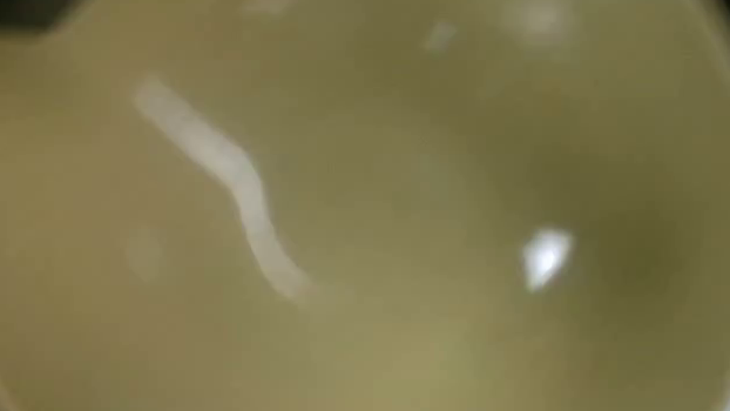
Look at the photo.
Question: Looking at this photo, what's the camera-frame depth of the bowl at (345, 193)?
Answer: 36.5 centimetres.

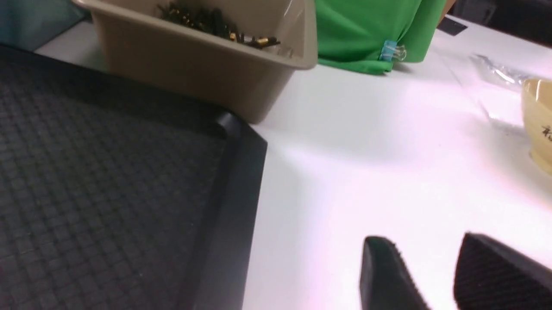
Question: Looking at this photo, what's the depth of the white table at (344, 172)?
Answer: 41.5 centimetres.

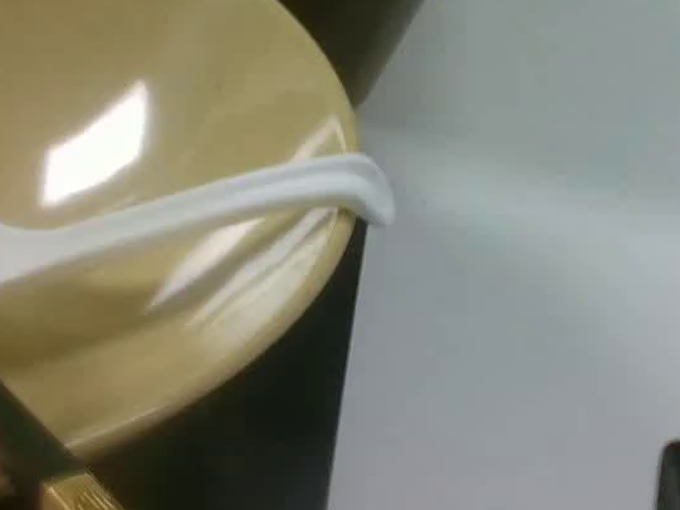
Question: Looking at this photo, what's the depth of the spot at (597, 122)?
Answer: 47.8 centimetres.

